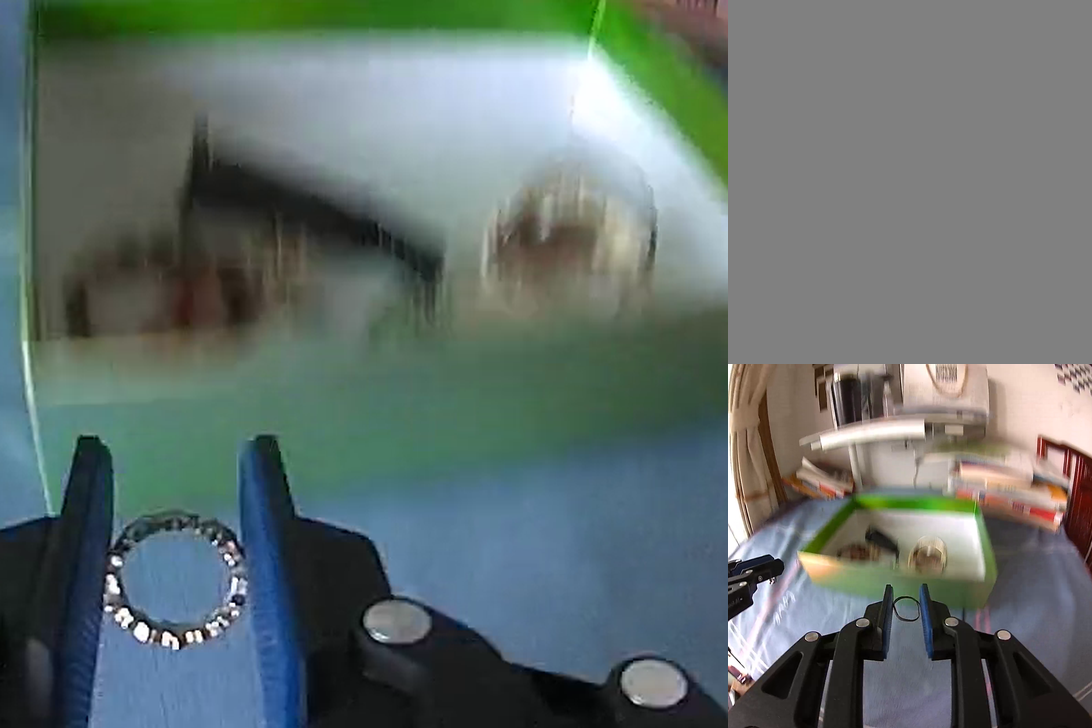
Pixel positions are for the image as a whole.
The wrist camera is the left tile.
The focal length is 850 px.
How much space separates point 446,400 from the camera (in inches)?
8.96

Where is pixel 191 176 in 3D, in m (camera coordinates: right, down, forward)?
(-0.064, -0.070, 0.306)

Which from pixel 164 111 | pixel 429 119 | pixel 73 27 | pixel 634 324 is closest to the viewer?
pixel 634 324

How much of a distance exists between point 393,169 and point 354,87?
4.6 centimetres

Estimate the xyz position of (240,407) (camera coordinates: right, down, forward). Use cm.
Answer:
(-3.0, 1.0, 20.4)

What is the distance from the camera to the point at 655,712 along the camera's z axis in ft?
0.23

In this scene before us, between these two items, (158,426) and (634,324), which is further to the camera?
(634,324)

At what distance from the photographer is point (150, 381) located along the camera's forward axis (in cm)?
18.7

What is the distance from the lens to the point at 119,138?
0.35m

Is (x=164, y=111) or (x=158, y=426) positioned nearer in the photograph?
(x=158, y=426)

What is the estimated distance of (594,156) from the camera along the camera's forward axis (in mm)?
407

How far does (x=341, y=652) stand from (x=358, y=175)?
30.0 cm

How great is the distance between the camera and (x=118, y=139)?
344 mm

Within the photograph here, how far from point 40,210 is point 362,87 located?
16.2 cm

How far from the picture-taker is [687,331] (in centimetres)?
24.1

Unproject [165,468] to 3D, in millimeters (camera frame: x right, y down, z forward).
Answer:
(-51, 28, 217)

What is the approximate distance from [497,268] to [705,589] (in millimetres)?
137

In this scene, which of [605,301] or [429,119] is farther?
[429,119]

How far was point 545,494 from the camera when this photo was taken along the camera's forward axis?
0.27 m

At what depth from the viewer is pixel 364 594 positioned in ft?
0.30

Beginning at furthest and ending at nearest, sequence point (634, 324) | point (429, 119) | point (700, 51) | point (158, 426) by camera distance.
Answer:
point (700, 51)
point (429, 119)
point (634, 324)
point (158, 426)

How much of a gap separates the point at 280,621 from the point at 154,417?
0.12 m

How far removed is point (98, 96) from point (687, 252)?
27.1 cm
